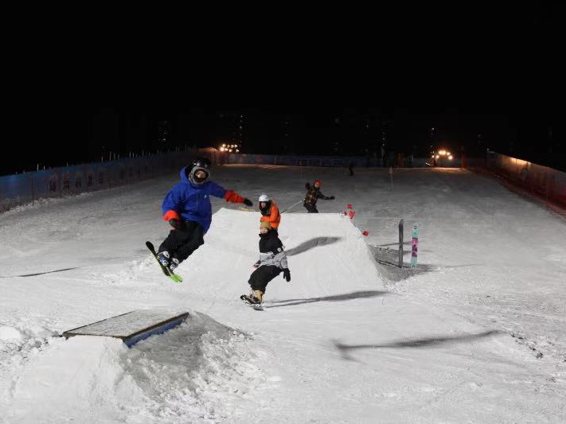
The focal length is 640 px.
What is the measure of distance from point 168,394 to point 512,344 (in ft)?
18.3

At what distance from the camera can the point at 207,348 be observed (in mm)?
7439

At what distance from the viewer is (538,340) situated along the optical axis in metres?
9.96

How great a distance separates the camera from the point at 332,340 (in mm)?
9334

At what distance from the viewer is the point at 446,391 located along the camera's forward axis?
6.98m

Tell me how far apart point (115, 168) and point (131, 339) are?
106 feet

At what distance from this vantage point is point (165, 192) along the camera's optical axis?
36.5 m

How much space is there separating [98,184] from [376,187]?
54.0 feet

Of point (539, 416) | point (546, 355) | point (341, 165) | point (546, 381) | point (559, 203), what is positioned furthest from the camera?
point (341, 165)

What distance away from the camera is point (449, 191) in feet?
123

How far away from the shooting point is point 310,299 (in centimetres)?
1367

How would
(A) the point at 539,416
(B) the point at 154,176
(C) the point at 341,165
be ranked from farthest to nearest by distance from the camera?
(C) the point at 341,165 > (B) the point at 154,176 > (A) the point at 539,416

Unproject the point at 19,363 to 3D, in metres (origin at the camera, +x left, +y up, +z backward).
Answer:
(2.70, -1.56, -6.57)

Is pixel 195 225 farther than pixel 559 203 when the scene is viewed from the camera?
No

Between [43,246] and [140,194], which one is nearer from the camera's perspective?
[43,246]

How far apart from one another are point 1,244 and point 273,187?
2093cm

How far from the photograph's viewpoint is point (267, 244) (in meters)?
11.9

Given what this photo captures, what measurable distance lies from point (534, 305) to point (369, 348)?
6.95 metres

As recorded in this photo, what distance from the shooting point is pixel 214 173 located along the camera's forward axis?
4877 centimetres

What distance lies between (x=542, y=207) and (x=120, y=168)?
2394cm

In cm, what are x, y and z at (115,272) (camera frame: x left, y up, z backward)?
(379, -137, -1453)

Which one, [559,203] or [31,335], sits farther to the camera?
[559,203]

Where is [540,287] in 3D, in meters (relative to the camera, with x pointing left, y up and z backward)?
(-6.73, -1.98, -16.59)
